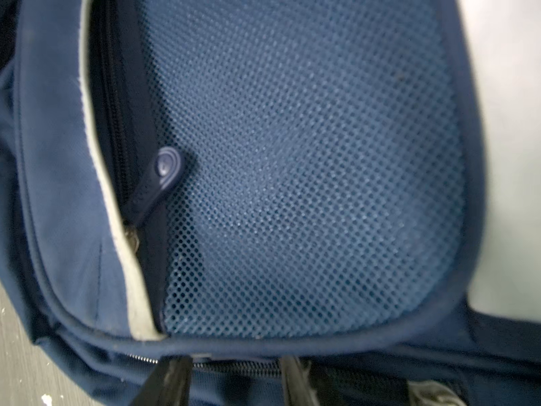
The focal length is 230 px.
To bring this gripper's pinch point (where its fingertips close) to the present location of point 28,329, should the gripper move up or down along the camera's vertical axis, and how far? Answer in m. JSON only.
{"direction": "down", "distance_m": 0.024}

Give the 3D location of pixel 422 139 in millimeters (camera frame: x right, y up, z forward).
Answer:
(38, 15, 64)

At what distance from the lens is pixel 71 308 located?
0.08m

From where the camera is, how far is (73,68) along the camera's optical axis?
0.272ft

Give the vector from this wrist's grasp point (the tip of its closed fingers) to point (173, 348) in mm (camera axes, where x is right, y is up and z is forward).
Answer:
(-20, 3, -18)

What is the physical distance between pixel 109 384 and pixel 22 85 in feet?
0.50

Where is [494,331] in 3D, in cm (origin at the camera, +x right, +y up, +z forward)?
(7.2, -3.9, 8.5)

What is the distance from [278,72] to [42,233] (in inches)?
4.32

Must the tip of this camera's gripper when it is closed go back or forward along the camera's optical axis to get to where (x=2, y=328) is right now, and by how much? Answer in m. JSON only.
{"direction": "forward", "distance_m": 0.059}

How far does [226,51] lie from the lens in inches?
2.96

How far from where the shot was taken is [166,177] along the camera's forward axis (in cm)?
7.4

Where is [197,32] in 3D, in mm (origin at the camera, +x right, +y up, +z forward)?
(-26, 56, 77)

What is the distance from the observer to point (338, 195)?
2.63 inches

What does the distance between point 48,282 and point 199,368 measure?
73 millimetres

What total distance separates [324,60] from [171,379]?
0.10 m

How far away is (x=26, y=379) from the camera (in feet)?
0.48

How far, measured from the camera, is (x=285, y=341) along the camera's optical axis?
7.4cm

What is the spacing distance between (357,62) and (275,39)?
0.083ft

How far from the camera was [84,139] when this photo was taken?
80mm

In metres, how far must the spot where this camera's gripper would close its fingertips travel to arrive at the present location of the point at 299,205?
0.06

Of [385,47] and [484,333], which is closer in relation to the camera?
[385,47]

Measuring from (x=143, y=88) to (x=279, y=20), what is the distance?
55 mm

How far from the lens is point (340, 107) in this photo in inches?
2.61
